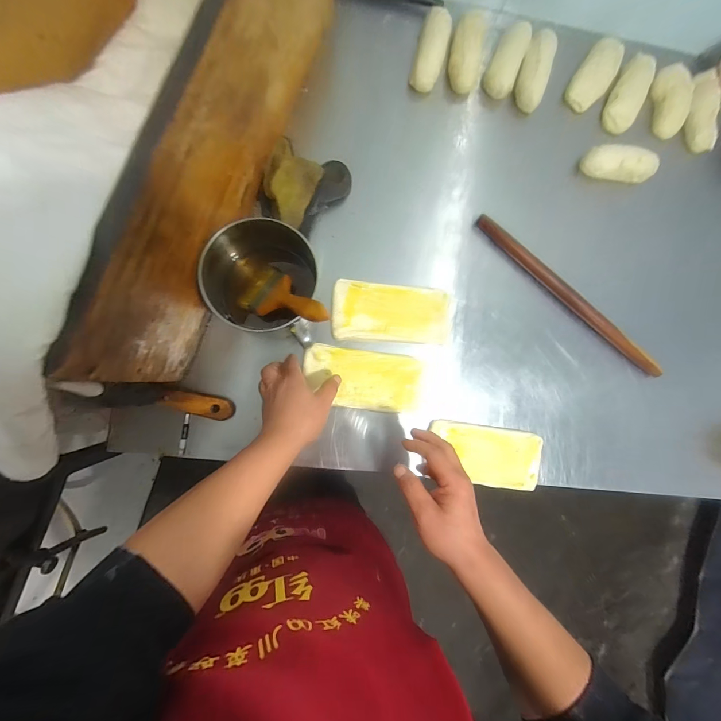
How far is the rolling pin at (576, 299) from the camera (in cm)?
55.3
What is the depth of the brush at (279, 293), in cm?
43.2
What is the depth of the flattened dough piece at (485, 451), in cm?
52.8
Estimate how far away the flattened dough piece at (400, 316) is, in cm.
52.3
